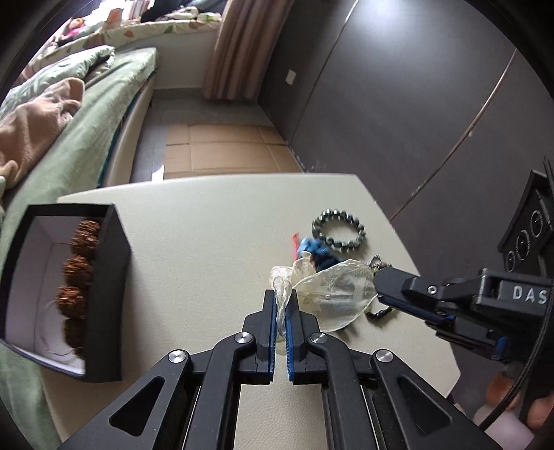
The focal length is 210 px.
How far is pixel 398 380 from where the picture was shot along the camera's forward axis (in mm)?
55

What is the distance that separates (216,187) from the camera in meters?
0.228

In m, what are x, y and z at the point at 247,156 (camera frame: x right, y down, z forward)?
(-0.157, -0.420, 1.004)

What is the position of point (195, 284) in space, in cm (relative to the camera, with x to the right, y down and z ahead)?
(-6.8, 3.6, 16.4)

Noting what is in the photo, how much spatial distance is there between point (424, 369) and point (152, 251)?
1.036 feet

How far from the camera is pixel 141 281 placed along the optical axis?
14.7 cm

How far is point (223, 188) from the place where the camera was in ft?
0.753

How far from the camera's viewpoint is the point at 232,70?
3.541ft

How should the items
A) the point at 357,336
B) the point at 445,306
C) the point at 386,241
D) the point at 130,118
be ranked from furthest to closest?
the point at 130,118, the point at 386,241, the point at 357,336, the point at 445,306

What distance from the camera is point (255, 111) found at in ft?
4.442

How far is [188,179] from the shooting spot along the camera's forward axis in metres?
0.222

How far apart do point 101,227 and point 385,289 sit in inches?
7.28

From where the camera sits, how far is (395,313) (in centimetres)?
20.5

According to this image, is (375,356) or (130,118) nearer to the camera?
(375,356)

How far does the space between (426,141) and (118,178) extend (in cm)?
89.3

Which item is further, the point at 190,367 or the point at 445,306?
the point at 445,306

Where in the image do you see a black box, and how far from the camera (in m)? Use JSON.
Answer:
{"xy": [103, 294], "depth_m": 0.097}

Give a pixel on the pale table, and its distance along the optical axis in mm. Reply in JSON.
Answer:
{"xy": [207, 242], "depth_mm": 188}

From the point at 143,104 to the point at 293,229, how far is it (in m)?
1.092
